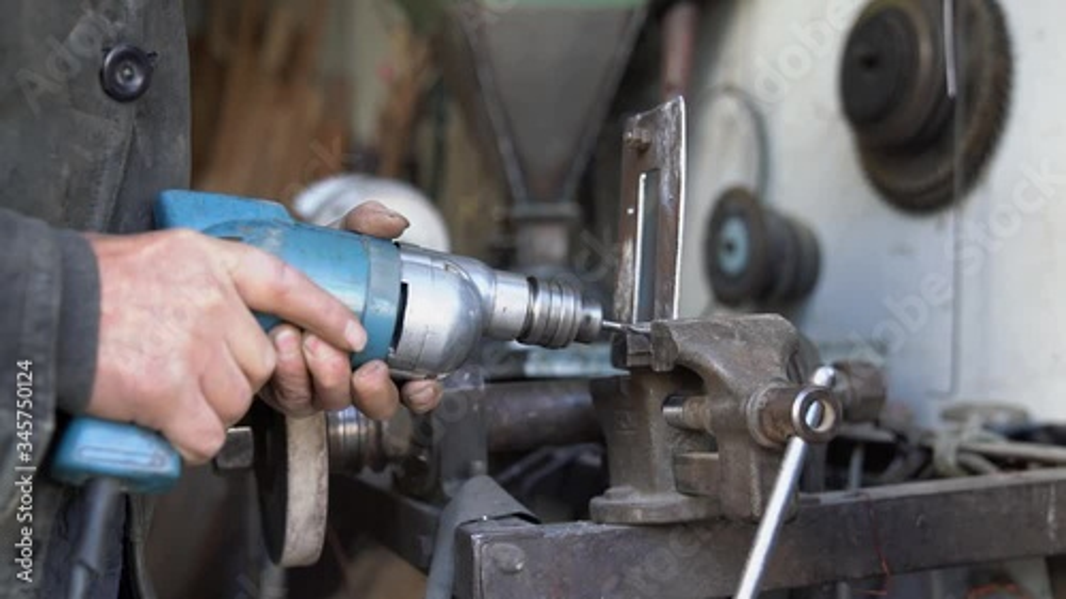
Input: How far away does the metal plate at pixel column 651, row 216 sit from the point where this was shot?
1: 9163 mm 2: 4361 mm 3: 988 mm 4: 2075 mm
Output: 3
Input: Can the hand, opened 60 mm, get around the blue electric drill?
1: No 2: Yes
Output: 1
Input: how wide would u say the metal plate at pixel column 651, row 216 is
1: 17 mm 2: 37 mm
Output: 2
Input: How long is the blue electric drill in actual size?
1: 476 mm 2: 284 mm
Output: 2
Input: So how far away from us is the blue electric drill in this picture?
1: 892 mm 2: 2520 mm 3: 1499 mm 4: 531 mm
Output: 1
